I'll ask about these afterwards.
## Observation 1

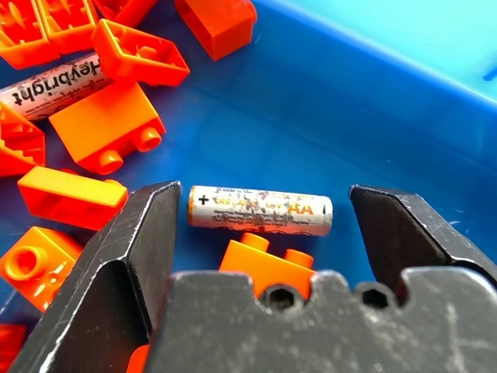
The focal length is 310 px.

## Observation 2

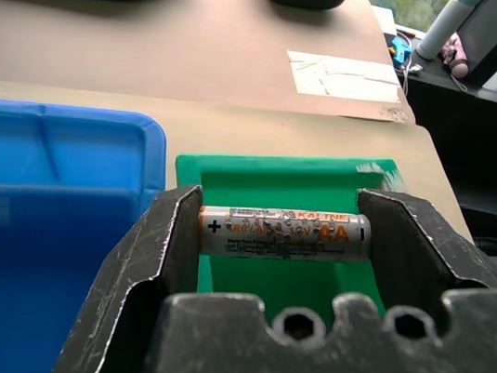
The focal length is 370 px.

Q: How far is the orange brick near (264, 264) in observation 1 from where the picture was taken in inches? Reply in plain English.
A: Looks like 3.6 inches.
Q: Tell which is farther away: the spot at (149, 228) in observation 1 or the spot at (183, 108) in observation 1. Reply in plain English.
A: The spot at (183, 108) in observation 1 is further.
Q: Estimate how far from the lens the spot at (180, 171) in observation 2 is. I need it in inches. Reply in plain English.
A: Roughly 6.1 inches.
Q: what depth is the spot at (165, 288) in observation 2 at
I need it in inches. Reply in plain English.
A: The depth is 2.4 inches.
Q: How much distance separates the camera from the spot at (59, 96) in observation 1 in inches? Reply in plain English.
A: 4.5 inches, roughly.
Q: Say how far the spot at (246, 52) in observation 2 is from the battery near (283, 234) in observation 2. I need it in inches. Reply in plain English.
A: The distance is about 10.1 inches.
